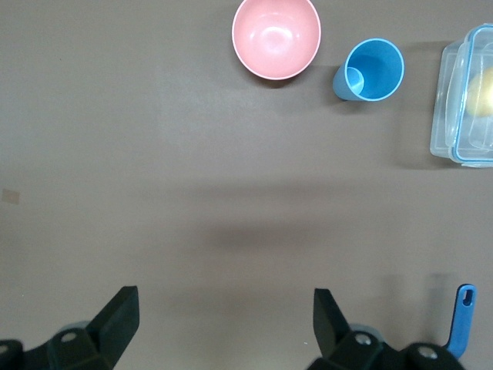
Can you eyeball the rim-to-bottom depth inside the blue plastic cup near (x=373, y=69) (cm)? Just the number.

10.1

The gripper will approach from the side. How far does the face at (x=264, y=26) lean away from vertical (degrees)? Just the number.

72

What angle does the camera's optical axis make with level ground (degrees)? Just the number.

81

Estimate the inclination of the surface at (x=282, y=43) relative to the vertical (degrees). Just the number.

82

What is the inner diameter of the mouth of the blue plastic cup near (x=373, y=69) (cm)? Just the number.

7.6

